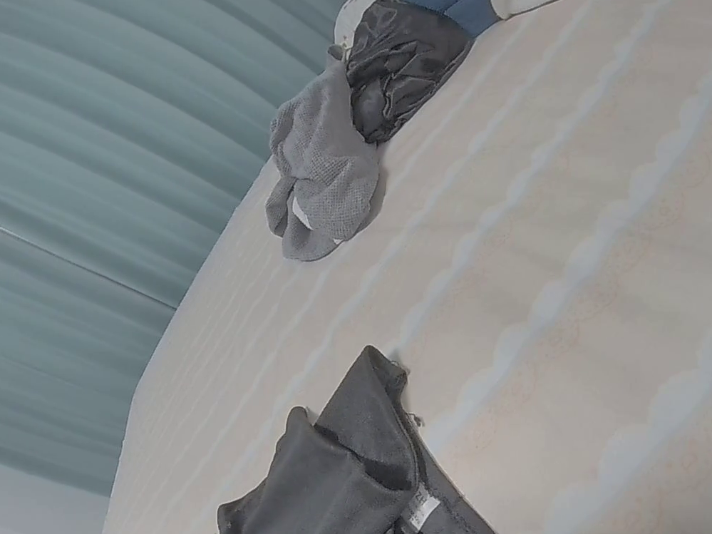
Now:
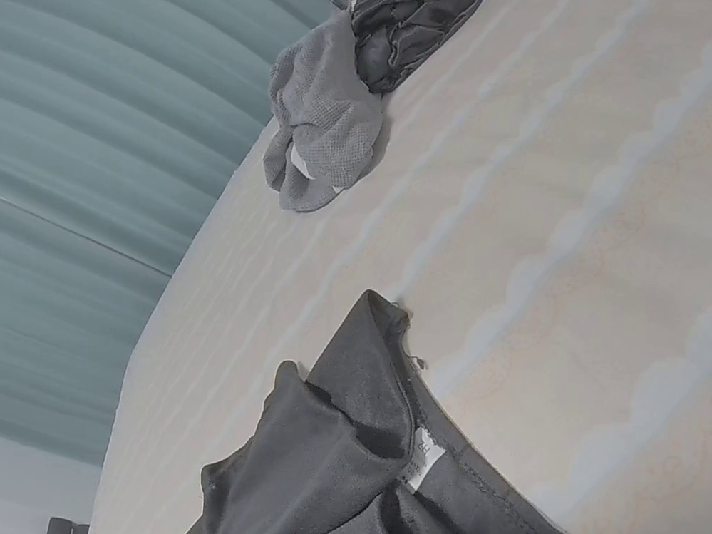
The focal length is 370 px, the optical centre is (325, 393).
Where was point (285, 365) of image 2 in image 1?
[295, 410]
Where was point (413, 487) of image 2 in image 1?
[416, 528]
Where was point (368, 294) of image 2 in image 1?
[369, 350]
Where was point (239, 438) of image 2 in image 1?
[252, 479]
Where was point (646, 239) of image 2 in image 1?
[617, 310]
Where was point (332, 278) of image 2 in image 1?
[335, 330]
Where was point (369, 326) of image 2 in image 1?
[370, 378]
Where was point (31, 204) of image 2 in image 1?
[36, 238]
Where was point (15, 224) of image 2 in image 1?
[21, 258]
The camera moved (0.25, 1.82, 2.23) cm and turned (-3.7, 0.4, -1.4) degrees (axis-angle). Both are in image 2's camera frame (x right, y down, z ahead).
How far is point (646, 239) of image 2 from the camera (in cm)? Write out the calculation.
Match in image 1: (617, 310)
Lens distortion: too large to triangulate
Estimated depth ≈ 10.9 cm
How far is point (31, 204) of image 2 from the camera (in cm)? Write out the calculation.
Match in image 1: (36, 238)
Lens distortion: too large to triangulate
Estimated depth ≈ 117.1 cm
